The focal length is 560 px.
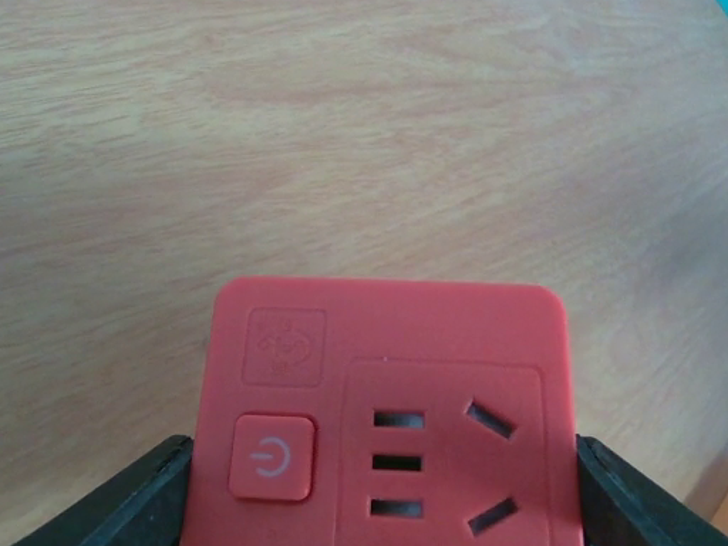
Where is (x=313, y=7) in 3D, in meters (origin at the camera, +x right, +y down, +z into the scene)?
(-0.022, -0.117, 0.244)

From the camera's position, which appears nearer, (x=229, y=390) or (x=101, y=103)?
(x=229, y=390)

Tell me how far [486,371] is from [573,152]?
0.875 ft

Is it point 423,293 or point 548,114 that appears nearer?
point 423,293

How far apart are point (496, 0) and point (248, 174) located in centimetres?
21.6

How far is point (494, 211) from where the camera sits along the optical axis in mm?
265

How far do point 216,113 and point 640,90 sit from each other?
0.324m

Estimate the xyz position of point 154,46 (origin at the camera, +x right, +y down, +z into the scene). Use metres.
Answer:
(-0.074, -0.080, 0.196)

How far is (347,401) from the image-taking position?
0.086 metres

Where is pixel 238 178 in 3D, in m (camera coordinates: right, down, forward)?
(-0.044, -0.033, 0.197)

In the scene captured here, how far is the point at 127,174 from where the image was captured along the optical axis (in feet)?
0.579

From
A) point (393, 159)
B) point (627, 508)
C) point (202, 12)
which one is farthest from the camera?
point (393, 159)

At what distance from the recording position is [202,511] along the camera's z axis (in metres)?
0.082

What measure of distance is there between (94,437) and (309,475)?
0.094m

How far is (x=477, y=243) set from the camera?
0.251m

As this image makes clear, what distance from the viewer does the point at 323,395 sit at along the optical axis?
8.7 centimetres

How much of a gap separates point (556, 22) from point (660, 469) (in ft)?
0.908

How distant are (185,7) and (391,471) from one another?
7.60 inches

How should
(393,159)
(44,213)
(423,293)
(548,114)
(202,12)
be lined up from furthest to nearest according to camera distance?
(548,114) > (393,159) > (202,12) > (44,213) > (423,293)

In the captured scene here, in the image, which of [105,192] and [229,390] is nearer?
[229,390]

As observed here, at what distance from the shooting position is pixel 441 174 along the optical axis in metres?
0.253

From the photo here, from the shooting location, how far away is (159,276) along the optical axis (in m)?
0.172

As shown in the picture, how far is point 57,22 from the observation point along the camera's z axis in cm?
18.0
